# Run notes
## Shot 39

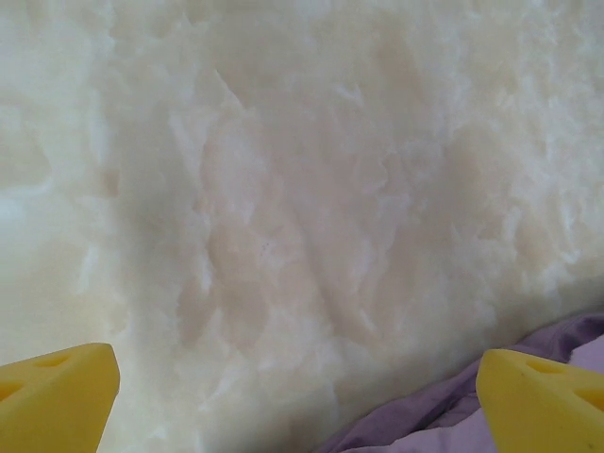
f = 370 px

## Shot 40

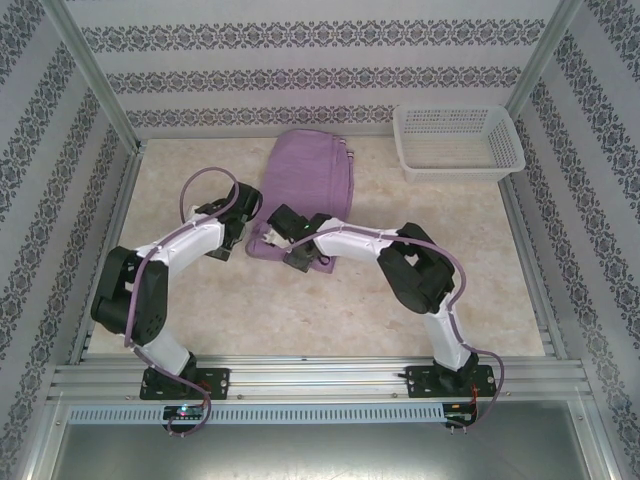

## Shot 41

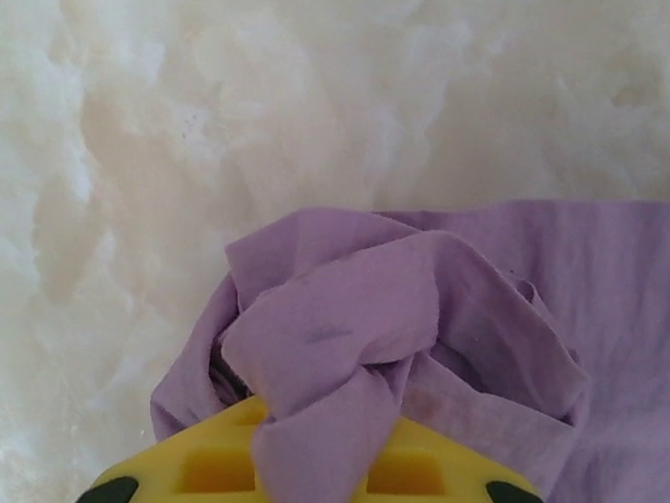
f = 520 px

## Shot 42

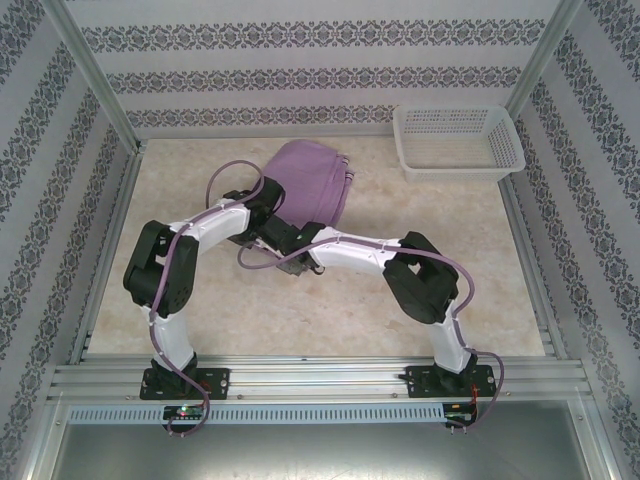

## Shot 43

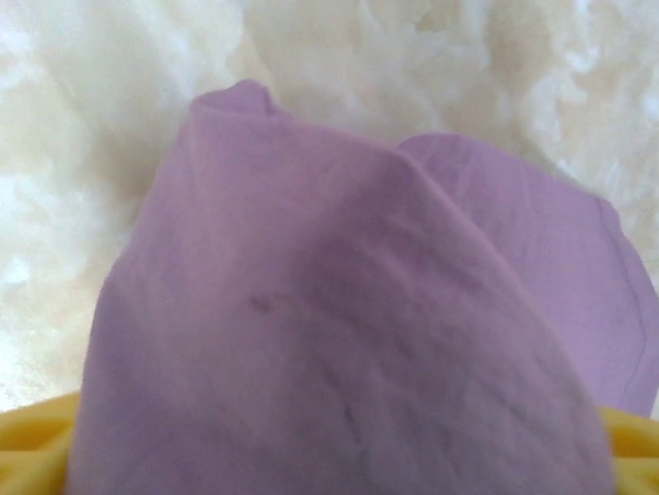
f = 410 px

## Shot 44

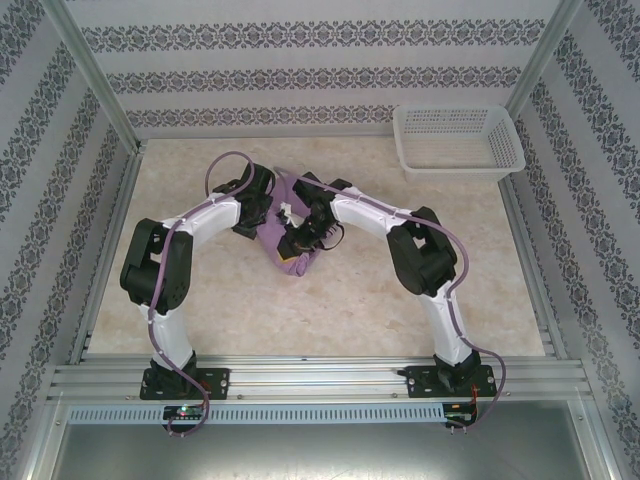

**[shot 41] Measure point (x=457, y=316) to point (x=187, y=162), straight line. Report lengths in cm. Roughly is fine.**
8cm.

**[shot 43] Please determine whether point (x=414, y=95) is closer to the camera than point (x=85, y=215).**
No.

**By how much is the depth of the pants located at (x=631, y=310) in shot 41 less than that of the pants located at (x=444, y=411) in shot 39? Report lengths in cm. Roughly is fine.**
3cm.

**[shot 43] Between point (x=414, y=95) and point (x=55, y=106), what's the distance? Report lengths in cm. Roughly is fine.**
11cm.

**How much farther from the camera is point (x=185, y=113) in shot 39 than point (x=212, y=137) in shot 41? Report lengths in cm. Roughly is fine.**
3cm.

